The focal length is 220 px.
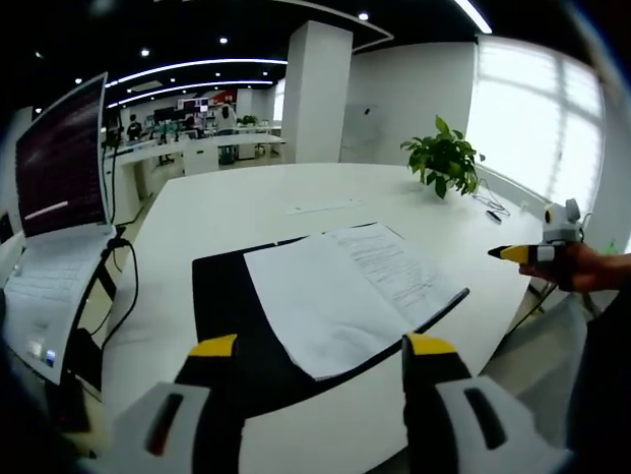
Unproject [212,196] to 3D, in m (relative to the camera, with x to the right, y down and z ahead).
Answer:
(-0.362, -0.142, 0.686)

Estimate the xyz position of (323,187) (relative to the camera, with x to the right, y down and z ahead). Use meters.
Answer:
(0.032, -0.195, 0.831)

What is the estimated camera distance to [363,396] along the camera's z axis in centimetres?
20.2

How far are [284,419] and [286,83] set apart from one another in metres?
3.56

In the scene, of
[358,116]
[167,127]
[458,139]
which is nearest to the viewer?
[458,139]

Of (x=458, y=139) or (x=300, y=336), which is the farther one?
(x=458, y=139)

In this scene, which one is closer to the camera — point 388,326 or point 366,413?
point 366,413

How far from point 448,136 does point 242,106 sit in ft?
24.16

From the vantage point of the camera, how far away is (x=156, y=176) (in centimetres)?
339.4

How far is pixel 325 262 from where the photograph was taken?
0.41 meters

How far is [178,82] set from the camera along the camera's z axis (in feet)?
13.44

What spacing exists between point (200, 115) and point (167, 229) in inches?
181.86

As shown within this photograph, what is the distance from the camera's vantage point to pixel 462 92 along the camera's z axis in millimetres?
1666

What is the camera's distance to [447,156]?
78.5cm

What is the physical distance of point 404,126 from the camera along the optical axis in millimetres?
2544

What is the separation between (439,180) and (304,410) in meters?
0.93

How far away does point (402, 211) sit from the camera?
2.300ft

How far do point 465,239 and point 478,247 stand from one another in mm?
52

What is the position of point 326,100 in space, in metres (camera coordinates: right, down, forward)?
(0.144, -1.919, 2.569)

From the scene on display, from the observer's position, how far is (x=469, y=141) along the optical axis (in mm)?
1868

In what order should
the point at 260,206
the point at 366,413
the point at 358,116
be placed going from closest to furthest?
1. the point at 366,413
2. the point at 260,206
3. the point at 358,116

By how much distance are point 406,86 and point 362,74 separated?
1.06 meters

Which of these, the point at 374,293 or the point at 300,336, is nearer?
the point at 300,336
